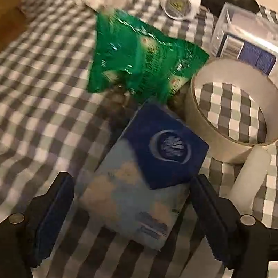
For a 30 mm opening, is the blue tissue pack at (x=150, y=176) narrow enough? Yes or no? no
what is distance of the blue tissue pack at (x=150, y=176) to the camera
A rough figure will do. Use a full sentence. The distance between the lens and the blue tissue pack at (x=150, y=176) is 108 mm.
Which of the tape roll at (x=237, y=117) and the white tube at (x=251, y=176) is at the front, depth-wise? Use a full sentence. From the camera's viewpoint, the closer of the tape roll at (x=237, y=117) and the white tube at (x=251, y=176) is the white tube.
